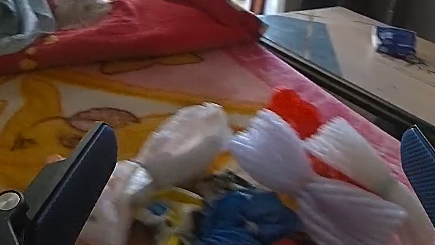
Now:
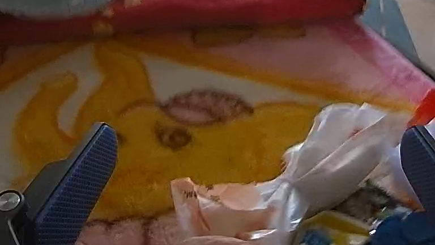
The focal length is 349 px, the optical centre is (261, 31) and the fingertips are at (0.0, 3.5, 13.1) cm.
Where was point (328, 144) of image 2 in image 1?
[177, 135]
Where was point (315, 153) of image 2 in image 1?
[164, 142]
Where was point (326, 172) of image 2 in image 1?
[170, 155]
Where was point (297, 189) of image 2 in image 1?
[143, 168]
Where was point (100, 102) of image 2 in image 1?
[21, 118]
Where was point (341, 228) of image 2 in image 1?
[182, 200]
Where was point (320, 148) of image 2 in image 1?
[170, 138]
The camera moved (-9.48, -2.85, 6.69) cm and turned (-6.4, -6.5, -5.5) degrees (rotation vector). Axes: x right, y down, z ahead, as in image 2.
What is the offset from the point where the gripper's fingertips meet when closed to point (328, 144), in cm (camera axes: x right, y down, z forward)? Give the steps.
Match in image 1: (177, 135)
Lens distortion: too large to triangulate
Depth by eye ≈ 22.9 cm
Right of the camera ≈ 4.7 cm
Down from the camera ≈ 7.8 cm
From the fingertips = (right, down, depth) − fingertips = (4.7, 7.8, 22.9) − (0.0, 3.5, 13.1) = (4.7, 4.3, 9.8) cm
Is that point where the fingertips would close? no
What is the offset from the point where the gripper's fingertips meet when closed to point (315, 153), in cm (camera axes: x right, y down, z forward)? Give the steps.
Match in image 1: (164, 142)
Lens distortion: too large to triangulate
Depth by eye ≈ 22.4 cm
Right of the camera ≈ 3.7 cm
Down from the camera ≈ 8.3 cm
From the fingertips = (right, down, depth) − fingertips = (3.7, 8.3, 22.4) − (0.0, 3.5, 13.1) = (3.7, 4.8, 9.3) cm
Is that point where the fingertips would close? no
